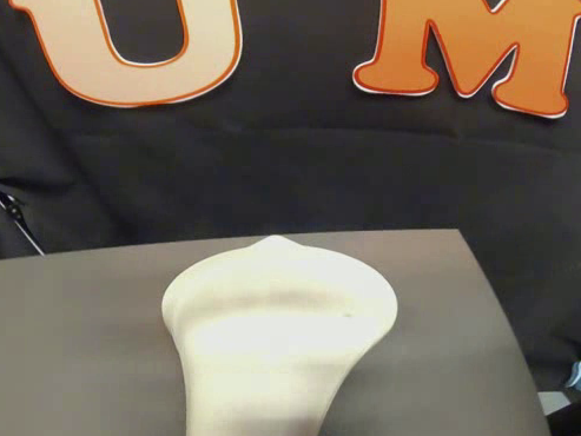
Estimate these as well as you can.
Q: which of the surface at column 53, row 396 and the surface at column 0, row 139 does the camera see from farther away
A: Checking the surface at column 53, row 396 against the surface at column 0, row 139, the farther from the camera turns out to be the surface at column 0, row 139.
Q: Given the surface at column 199, row 26 and the surface at column 415, row 126, return the one closer to the camera.
A: Of the surface at column 199, row 26 and the surface at column 415, row 126, nearest the camera position is the surface at column 199, row 26.
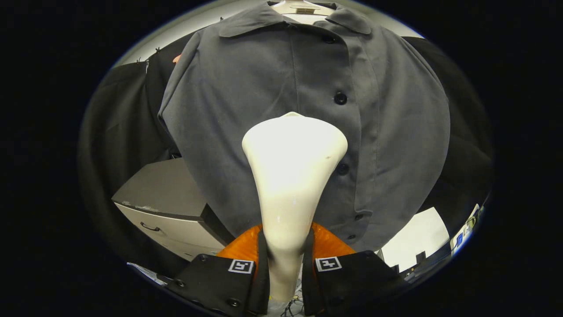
Q: which of the surface at column 178, row 139 and the surface at column 349, row 210 does the camera see from farther away
A: Checking the surface at column 178, row 139 against the surface at column 349, row 210, the farther from the camera turns out to be the surface at column 349, row 210.
Q: Given the surface at column 254, row 251 and the hanging grey shirt at column 246, row 110, return the one closer to the camera.
A: Of the surface at column 254, row 251 and the hanging grey shirt at column 246, row 110, nearest the camera position is the surface at column 254, row 251.
